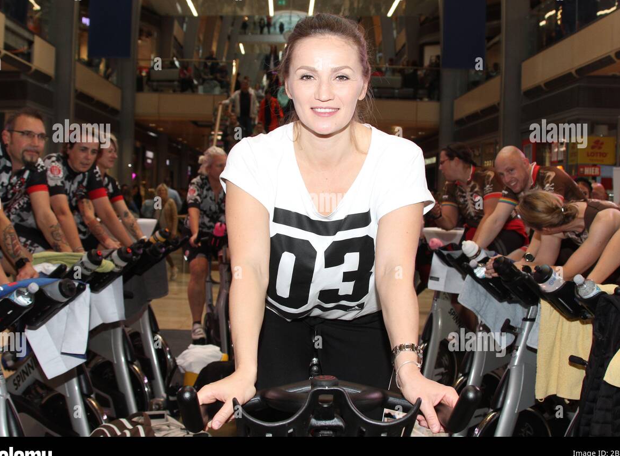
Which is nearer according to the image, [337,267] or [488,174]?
[337,267]

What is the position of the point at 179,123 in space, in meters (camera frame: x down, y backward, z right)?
(-3.58, -22.75, -4.48)

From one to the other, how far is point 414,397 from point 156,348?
299 centimetres

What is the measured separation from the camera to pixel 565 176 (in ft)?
12.4

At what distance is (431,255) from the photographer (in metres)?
4.18

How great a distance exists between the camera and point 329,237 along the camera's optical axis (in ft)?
5.23

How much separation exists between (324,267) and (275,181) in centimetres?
24

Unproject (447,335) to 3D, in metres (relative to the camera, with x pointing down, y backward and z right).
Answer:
(0.67, -4.07, 0.85)

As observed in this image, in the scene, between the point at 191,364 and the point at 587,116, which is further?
the point at 587,116

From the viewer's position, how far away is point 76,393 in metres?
2.72

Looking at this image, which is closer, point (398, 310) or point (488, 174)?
point (398, 310)

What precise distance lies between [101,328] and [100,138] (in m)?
1.64

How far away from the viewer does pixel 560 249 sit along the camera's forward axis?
3.55m

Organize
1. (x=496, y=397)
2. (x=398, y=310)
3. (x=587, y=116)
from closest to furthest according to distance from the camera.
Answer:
(x=398, y=310)
(x=496, y=397)
(x=587, y=116)

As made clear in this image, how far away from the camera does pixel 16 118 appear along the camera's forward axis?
327 centimetres

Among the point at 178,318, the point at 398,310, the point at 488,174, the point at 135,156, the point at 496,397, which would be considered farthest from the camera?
the point at 135,156

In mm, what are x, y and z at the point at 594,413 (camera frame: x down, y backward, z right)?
(595, -2098, 910)

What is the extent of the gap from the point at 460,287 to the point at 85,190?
2453 mm

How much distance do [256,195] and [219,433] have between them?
1024 millimetres

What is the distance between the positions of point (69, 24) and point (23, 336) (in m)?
12.3

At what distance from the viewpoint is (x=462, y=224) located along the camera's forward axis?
5884mm

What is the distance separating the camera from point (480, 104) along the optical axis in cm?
1620

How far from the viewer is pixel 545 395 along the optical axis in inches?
97.8
